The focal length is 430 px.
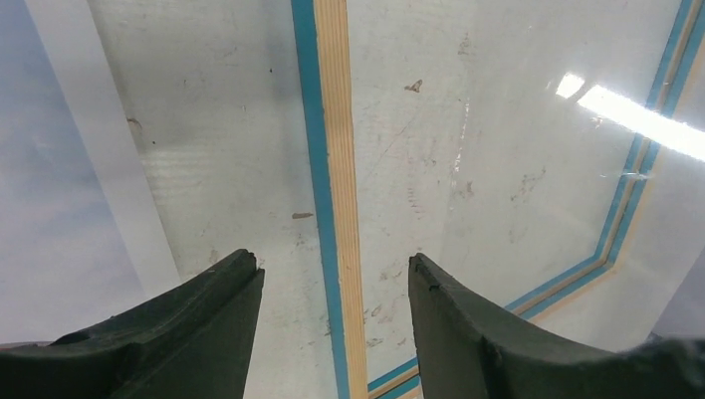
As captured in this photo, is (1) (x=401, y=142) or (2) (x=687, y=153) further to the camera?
(2) (x=687, y=153)

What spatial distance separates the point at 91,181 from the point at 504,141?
0.808 ft

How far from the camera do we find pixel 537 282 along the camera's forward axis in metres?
0.424

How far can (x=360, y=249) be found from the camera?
27.0 cm

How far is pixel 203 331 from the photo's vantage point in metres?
0.091

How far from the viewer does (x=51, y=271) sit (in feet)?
0.568

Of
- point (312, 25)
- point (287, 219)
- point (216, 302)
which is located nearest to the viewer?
point (216, 302)

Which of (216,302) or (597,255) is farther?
(597,255)

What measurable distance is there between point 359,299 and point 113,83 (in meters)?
0.186

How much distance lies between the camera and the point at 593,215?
42.1 centimetres

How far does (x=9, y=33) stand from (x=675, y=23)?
16.63 inches

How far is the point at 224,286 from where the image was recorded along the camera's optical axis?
10.8cm

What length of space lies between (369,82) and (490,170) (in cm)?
12.7

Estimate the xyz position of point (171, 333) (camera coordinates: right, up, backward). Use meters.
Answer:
(-0.033, -0.025, -0.077)

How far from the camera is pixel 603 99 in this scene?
13.22 inches

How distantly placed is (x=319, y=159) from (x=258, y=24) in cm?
6.7

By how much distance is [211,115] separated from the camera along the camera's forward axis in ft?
0.605

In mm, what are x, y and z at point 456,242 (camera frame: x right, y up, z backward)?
(77, -32, -322)

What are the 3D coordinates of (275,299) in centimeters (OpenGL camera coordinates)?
(-4.6, -5.9, -25.2)

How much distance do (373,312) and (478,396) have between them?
0.804 feet

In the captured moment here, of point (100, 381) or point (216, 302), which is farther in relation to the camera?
point (216, 302)

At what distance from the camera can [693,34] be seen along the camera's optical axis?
0.356m

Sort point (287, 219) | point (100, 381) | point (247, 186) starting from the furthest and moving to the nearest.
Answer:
point (287, 219) → point (247, 186) → point (100, 381)
